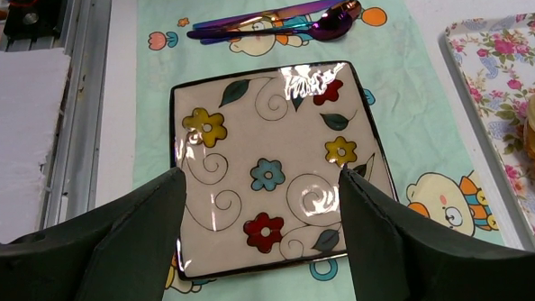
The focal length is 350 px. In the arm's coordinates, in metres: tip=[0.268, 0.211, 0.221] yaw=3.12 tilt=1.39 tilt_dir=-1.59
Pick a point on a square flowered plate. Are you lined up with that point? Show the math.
Square flowered plate: pixel (263, 139)
Spot straight below the gripper: (267, 258)
Error right in the picture ≈ -0.008 m
Error up in the picture ≈ 0.124 m
Picture right, in the arm's axes = (cos(yaw), sin(yaw)) = (cos(3.12), sin(3.12)) = (-1.000, 0.022)
Picture up, in the arm's axes = (-sin(yaw), cos(yaw)) = (-0.022, -1.000)
Move = error right × picture right + error up × picture up = -0.008 × (-1.000, 0.022) + 0.124 × (-0.022, -1.000) = (0.005, -0.124) m
New position = tip + move = (0.268, 0.211) + (0.005, -0.124) = (0.273, 0.087) m
Distance to move = √(0.005² + (-0.124)²) = 0.124 m
Lined up (within 0.02 m)? 0.124 ≥ 0.02, so no
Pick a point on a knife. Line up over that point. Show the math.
Knife: pixel (285, 13)
Spot straight below the gripper: (267, 258)
Error right in the picture ≈ 0.017 m
Error up in the picture ≈ 0.317 m
Picture right, in the arm's axes = (cos(yaw), sin(yaw)) = (cos(3.12), sin(3.12)) = (-1.000, 0.022)
Picture up, in the arm's axes = (-sin(yaw), cos(yaw)) = (-0.022, -1.000)
Move = error right × picture right + error up × picture up = 0.017 × (-1.000, 0.022) + 0.317 × (-0.022, -1.000) = (-0.024, -0.317) m
New position = tip + move = (0.268, 0.211) + (-0.024, -0.317) = (0.244, -0.106) m
Distance to move = √((-0.024)² + (-0.317)²) = 0.318 m
Lined up before the move (within 0.02 m)? 0.318 ≥ 0.02, so no
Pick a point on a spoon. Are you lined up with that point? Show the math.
Spoon: pixel (333, 24)
Spot straight below the gripper: (267, 258)
Error right in the picture ≈ 0.075 m
Error up in the picture ≈ 0.275 m
Picture right, in the arm's axes = (cos(yaw), sin(yaw)) = (cos(3.12), sin(3.12)) = (-1.000, 0.022)
Picture up, in the arm's axes = (-sin(yaw), cos(yaw)) = (-0.022, -1.000)
Move = error right × picture right + error up × picture up = 0.075 × (-1.000, 0.022) + 0.275 × (-0.022, -1.000) = (-0.081, -0.273) m
New position = tip + move = (0.268, 0.211) + (-0.081, -0.273) = (0.187, -0.062) m
Distance to move = √((-0.081)² + (-0.273)²) = 0.285 m
Lined up (within 0.02 m)? 0.285 ≥ 0.02, so no
